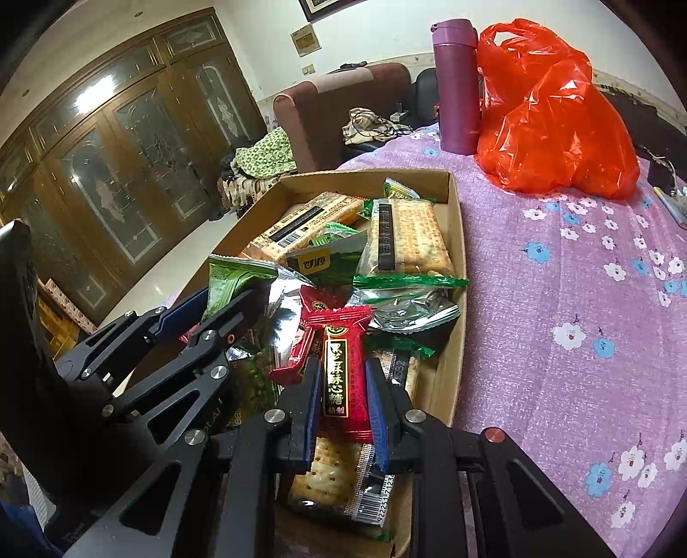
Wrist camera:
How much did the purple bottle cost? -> Can't tell from the photo.
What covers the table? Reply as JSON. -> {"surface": "purple tablecloth with white and blue flowers"}
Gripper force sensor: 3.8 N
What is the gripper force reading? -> 3.8 N
How far from the camera would you say the spot at (303,387) is? (Unit: meters) Use a full sentence. -> The distance from the camera to the spot at (303,387) is 0.096 m.
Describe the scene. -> A black gripper reaches over a cardboard box of wrapped snacks, with a red packet between its jaws. The box is beside a floral purple cloth that holds a purple bottle and a red plastic bag. Behind are a brown sofa and wooden doors with glass panels.
How much distance separates the camera from the spot at (186,189)? (Unit: meters) Use a full sentence. -> The camera sees the spot at (186,189) at a depth of 2.417 m.
How far back from the lens is the red candy packet at (344,365)? (Unit: meters) Use a full sentence. -> The z-distance from the camera to the red candy packet at (344,365) is 0.115 m.
